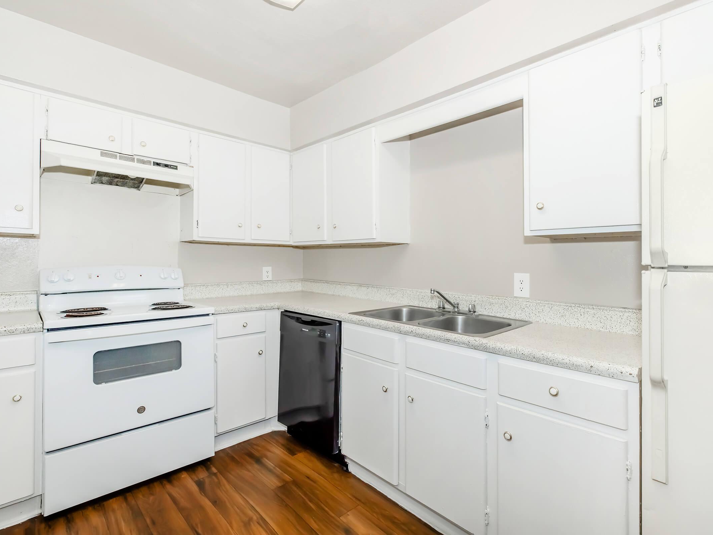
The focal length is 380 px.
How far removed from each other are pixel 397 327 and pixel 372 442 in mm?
670

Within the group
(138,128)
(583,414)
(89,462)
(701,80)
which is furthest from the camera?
(138,128)

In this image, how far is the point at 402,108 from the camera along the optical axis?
88.7 inches

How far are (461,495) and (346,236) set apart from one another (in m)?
1.68

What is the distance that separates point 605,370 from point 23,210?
2775mm

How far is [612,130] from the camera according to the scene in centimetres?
143

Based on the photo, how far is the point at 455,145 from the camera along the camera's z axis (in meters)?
2.33

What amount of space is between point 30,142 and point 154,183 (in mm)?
635

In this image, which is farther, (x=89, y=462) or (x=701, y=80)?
(x=89, y=462)

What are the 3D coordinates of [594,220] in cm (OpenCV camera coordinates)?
(95, -19, 147)

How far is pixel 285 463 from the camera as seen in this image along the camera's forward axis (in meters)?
2.31

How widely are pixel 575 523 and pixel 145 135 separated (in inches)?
117

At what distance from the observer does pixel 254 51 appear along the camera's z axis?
2.31 meters

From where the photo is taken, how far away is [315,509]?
189 cm

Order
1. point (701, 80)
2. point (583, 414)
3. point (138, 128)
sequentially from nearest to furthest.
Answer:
1. point (701, 80)
2. point (583, 414)
3. point (138, 128)

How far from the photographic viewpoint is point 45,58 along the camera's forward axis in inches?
82.6

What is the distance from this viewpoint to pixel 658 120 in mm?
1073

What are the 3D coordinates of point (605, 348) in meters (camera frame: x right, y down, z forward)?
(0.93, 0.30, 1.37)

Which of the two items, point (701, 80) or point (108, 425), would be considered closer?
point (701, 80)

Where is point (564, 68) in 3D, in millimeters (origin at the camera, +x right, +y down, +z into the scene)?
(888, -850, 1574)

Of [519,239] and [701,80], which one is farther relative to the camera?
[519,239]

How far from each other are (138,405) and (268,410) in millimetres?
864

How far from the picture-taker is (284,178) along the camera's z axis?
10.3 feet
